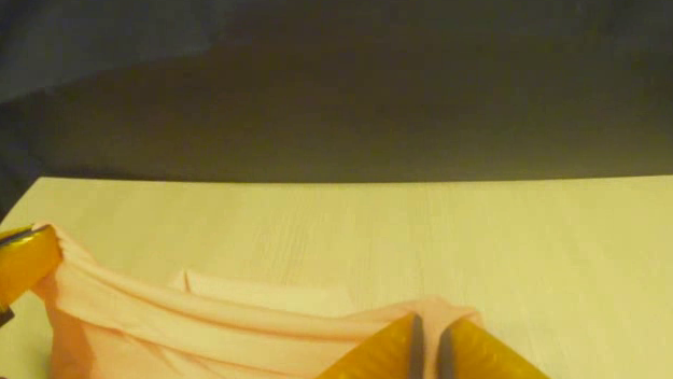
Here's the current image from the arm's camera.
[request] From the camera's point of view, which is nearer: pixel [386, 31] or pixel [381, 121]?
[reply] Pixel [386, 31].
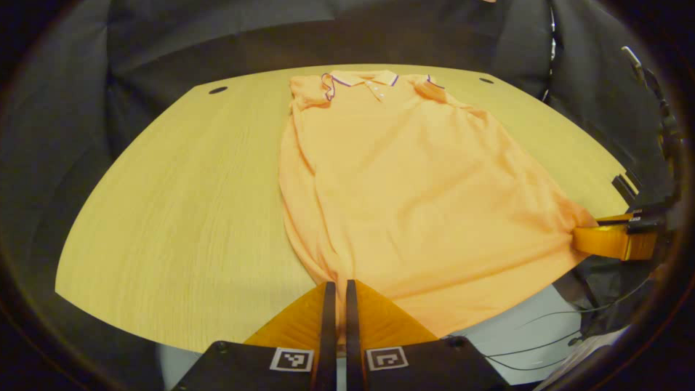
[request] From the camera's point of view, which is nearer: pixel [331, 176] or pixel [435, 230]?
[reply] Pixel [435, 230].
